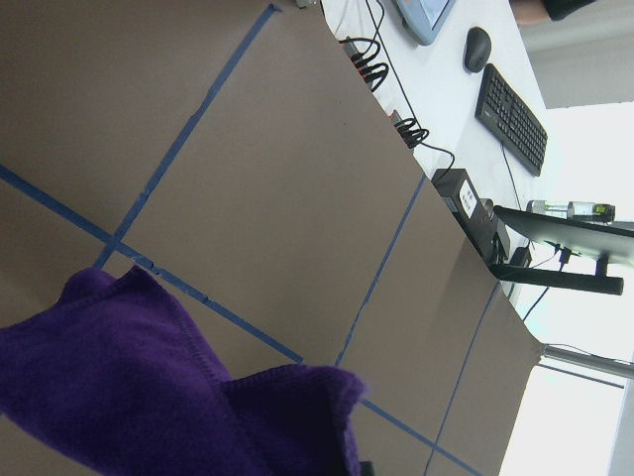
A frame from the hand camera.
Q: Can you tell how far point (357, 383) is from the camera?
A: 0.210 metres
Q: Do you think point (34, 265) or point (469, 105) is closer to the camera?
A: point (34, 265)
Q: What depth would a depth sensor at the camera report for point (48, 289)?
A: 0.422 metres
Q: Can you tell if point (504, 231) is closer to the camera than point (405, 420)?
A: nope
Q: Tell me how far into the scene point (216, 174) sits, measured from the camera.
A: 0.536 metres
